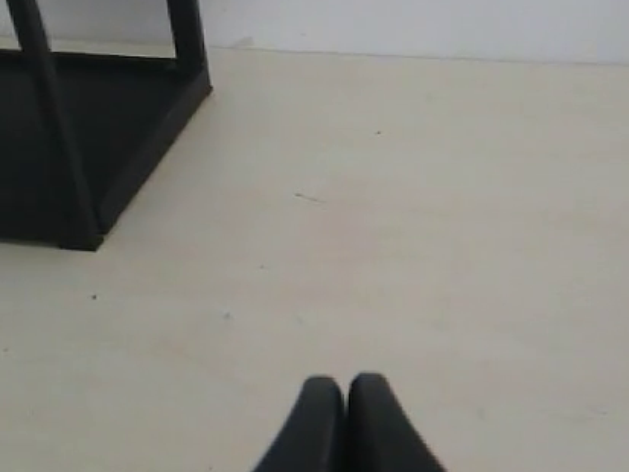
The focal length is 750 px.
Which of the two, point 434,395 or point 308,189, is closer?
point 434,395

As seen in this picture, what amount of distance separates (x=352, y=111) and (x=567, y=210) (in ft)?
0.649

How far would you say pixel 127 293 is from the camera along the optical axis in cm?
42.4

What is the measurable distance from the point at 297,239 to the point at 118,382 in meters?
0.139

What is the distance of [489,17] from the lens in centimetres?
63.5

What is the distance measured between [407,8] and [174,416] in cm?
43.3

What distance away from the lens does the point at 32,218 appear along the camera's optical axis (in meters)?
0.462

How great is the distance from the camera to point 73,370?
37.8 centimetres

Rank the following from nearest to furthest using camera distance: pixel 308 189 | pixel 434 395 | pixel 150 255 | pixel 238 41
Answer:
pixel 434 395 < pixel 150 255 < pixel 308 189 < pixel 238 41

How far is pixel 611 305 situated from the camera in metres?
0.393

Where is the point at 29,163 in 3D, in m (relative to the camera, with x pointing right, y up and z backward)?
(-0.193, 0.049, -0.524)

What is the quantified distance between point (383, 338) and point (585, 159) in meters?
0.229

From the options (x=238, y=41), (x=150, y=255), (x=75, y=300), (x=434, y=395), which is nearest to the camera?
(x=434, y=395)

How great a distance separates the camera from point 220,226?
47.2cm

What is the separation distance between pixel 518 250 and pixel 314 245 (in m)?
0.121

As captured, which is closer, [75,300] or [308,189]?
[75,300]

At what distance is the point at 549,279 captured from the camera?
16.24 inches

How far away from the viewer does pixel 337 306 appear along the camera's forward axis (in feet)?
1.326

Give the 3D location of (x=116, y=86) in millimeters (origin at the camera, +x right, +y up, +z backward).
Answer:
(-160, 122, -619)

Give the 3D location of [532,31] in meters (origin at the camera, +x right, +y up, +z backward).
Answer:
(0.186, 0.175, -0.634)

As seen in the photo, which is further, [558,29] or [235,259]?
[558,29]

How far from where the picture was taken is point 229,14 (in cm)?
69.0

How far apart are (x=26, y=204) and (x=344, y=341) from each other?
224 millimetres
